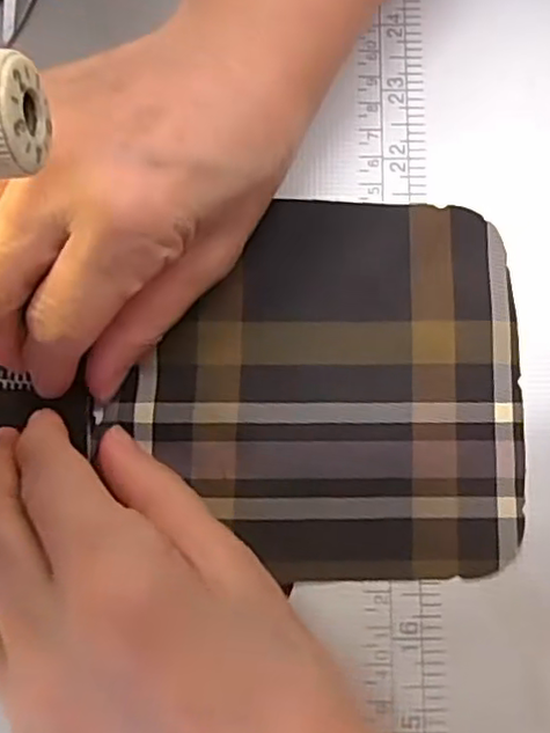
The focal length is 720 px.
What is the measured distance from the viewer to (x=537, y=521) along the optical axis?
8.58 inches

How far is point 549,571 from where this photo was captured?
21.4cm

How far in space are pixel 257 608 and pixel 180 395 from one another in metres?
0.075

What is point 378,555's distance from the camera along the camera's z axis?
8.67 inches

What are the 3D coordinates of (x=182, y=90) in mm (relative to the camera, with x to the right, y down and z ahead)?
(-24, -72, 187)

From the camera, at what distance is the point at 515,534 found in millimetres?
216

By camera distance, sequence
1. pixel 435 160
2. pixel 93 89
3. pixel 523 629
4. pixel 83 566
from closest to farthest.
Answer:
1. pixel 83 566
2. pixel 93 89
3. pixel 523 629
4. pixel 435 160

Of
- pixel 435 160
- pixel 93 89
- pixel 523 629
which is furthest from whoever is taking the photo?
pixel 435 160

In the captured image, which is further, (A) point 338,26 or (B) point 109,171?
(A) point 338,26

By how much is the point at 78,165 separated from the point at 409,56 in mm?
132

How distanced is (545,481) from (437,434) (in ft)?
0.119

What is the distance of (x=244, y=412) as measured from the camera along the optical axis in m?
0.228

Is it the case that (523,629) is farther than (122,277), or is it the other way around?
(523,629)

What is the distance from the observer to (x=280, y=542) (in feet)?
0.725

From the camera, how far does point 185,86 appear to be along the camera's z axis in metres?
0.188

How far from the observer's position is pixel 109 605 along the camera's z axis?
0.157 meters

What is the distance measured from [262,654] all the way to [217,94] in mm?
139

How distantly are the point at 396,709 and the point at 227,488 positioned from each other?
8.1 cm

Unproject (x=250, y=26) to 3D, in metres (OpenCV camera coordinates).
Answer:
(-0.007, -0.095, 0.196)

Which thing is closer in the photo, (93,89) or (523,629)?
(93,89)

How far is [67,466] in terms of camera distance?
18.9cm

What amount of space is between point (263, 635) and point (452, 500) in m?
0.077

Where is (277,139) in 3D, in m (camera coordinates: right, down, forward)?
(0.001, -0.064, 0.200)
